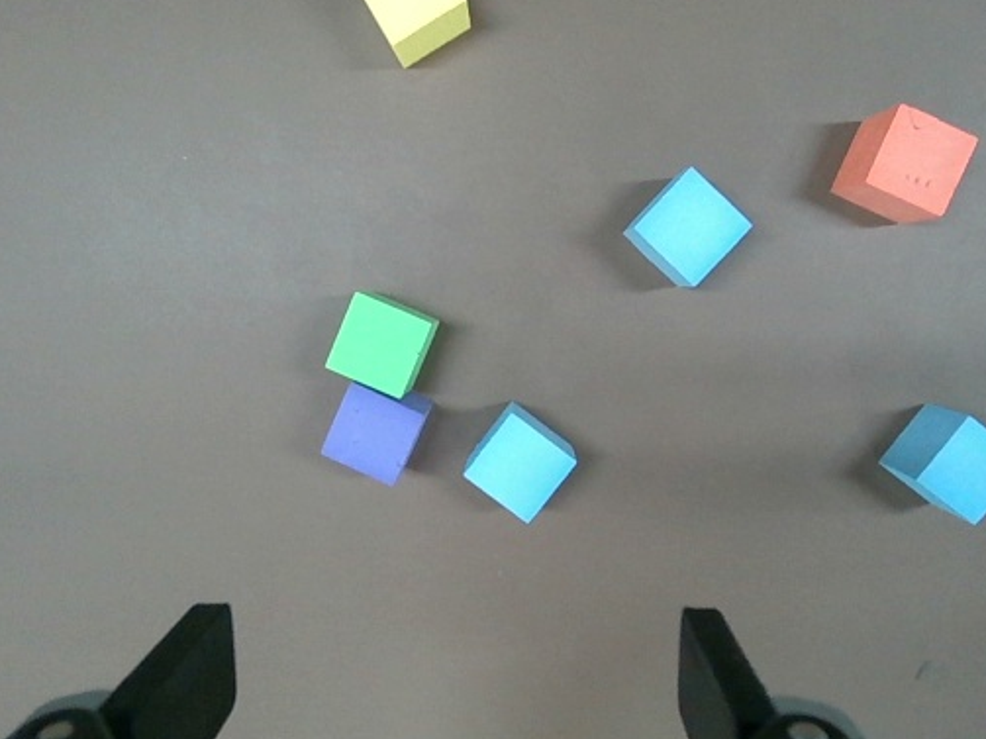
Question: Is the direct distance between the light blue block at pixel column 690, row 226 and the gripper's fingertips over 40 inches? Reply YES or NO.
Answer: NO

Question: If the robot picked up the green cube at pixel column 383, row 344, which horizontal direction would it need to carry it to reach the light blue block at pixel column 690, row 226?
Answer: Right

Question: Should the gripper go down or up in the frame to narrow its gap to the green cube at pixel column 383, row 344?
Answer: Up

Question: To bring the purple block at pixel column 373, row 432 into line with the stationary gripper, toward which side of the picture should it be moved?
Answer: Right

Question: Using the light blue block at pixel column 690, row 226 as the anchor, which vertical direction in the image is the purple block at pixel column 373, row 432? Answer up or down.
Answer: Down

